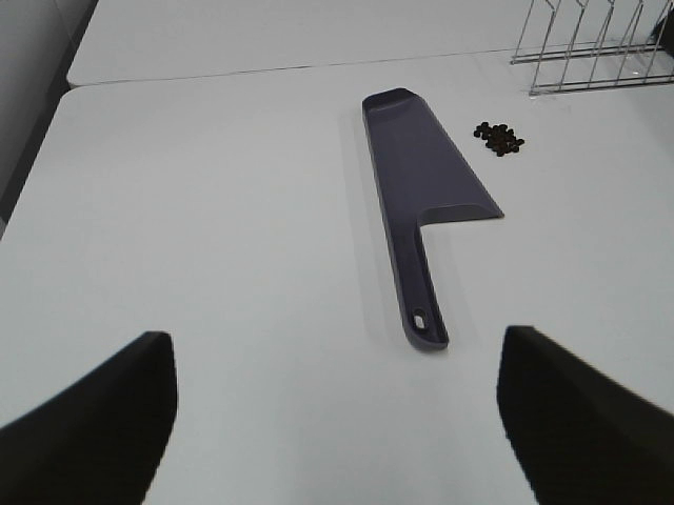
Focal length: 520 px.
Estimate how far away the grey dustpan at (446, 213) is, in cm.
52.0
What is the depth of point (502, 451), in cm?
34.6
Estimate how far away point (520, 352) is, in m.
0.109
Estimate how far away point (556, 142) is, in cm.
57.8
